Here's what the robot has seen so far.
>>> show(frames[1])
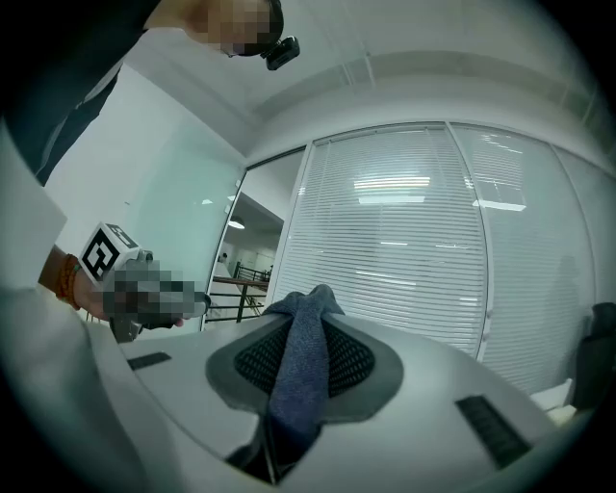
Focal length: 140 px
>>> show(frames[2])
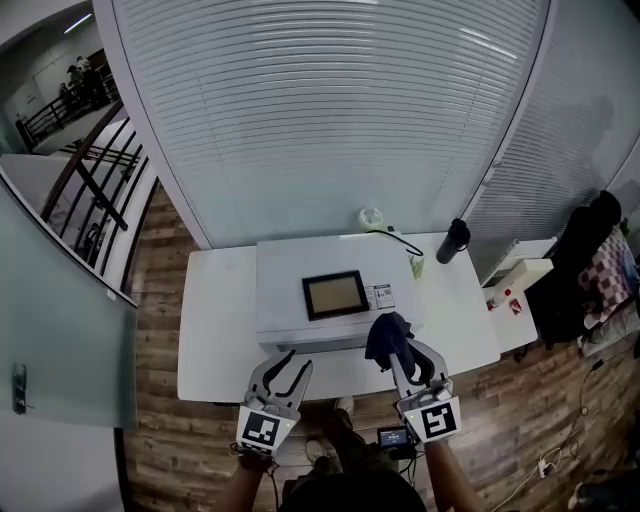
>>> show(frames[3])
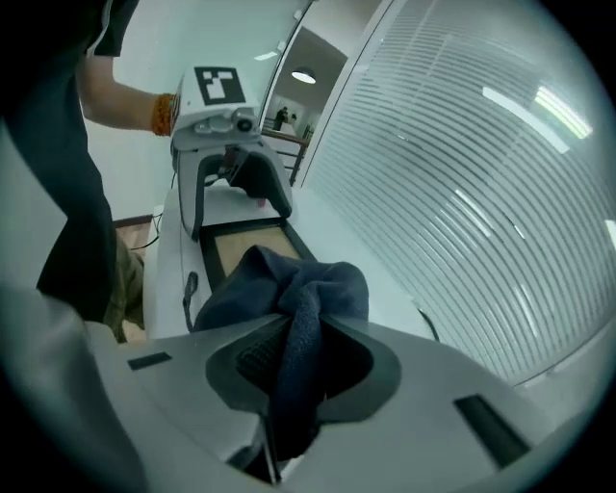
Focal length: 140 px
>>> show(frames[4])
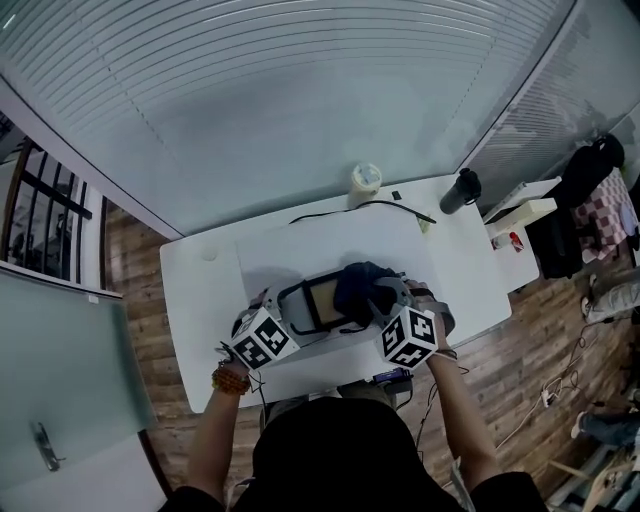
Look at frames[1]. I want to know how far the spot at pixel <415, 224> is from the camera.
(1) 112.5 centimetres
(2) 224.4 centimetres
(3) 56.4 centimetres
3
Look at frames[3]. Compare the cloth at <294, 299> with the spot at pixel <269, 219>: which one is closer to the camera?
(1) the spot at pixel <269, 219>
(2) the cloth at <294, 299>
2
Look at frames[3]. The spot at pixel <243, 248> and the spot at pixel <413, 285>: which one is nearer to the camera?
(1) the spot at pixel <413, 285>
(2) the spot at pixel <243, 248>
2
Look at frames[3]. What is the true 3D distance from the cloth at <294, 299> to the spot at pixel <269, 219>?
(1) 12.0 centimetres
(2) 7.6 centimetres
1
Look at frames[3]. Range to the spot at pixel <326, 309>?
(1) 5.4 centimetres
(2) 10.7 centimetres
2
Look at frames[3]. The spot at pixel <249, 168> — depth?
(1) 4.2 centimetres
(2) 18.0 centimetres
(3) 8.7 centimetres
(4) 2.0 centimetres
2
